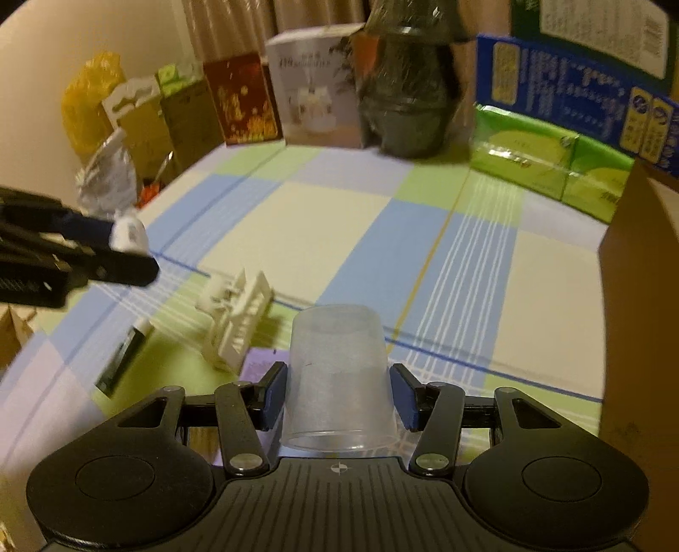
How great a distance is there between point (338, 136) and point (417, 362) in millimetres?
351

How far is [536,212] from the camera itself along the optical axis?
12.06 inches

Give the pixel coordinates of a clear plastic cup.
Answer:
[340,382]

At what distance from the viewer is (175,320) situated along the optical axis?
0.267 metres

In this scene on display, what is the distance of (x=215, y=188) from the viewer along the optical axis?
414mm

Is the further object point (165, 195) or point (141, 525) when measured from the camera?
point (165, 195)

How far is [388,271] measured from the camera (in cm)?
27.5

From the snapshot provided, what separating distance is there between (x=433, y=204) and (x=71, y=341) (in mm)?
439

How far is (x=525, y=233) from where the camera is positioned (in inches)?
11.25

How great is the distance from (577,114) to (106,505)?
42.8cm

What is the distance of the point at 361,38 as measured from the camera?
302 mm

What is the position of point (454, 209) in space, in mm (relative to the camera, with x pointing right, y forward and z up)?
(126, 321, 93)

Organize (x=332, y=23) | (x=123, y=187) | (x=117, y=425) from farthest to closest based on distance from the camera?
(x=332, y=23), (x=123, y=187), (x=117, y=425)

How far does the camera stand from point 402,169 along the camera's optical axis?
1.263 ft

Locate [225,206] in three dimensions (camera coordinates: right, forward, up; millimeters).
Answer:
(-143, 377, 114)

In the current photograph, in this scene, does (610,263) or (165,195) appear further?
(165,195)

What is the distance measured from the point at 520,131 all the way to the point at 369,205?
20.4 cm

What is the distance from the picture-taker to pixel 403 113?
33.5 centimetres
